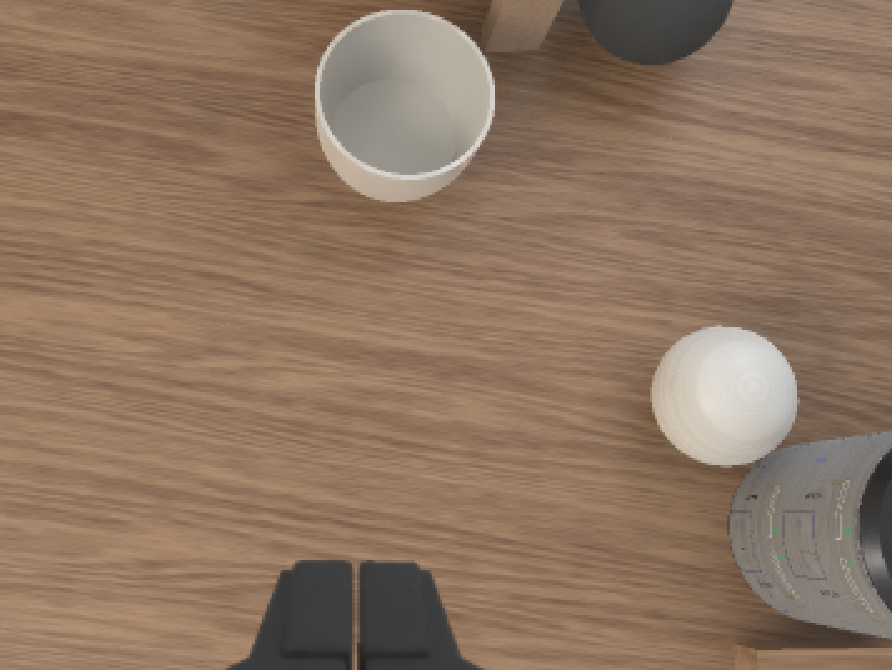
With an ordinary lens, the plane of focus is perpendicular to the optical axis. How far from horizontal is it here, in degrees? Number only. 13
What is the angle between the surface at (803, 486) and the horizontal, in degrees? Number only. 90
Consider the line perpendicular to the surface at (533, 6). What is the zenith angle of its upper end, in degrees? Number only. 90
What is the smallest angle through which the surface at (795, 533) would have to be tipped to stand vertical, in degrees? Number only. 0
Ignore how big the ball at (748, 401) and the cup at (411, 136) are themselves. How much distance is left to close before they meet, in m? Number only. 0.11
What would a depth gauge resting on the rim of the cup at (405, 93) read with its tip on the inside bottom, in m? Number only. 0.05
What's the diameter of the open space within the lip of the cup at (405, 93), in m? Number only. 0.07
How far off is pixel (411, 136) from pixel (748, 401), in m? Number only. 0.18
